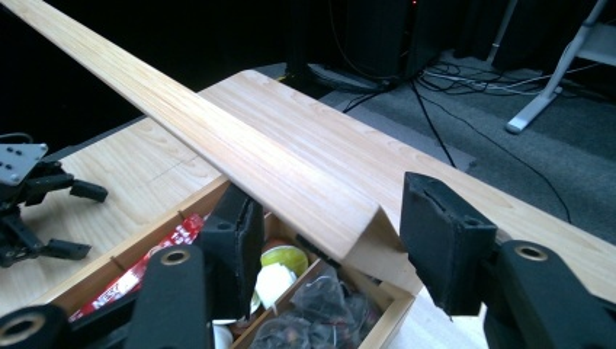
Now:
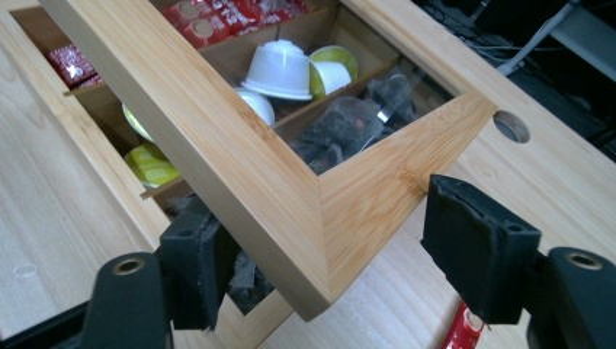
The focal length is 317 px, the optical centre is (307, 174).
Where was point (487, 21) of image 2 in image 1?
[504, 60]
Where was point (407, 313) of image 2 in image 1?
out of view
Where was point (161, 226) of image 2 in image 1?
out of view
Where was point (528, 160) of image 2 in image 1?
hidden
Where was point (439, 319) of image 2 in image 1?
out of view
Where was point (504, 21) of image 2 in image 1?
[523, 55]
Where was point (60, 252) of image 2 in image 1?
out of view
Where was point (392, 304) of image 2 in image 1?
out of view
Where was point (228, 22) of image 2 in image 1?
hidden
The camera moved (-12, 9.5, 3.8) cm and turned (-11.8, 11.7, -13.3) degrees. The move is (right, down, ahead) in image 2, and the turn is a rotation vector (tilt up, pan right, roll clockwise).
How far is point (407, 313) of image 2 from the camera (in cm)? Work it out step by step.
Match in image 1: out of view, so can't triangulate
Estimated depth ~ 22.0 cm
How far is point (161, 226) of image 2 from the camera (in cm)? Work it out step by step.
Match in image 1: out of view, so can't triangulate
Estimated depth ~ 13.3 cm
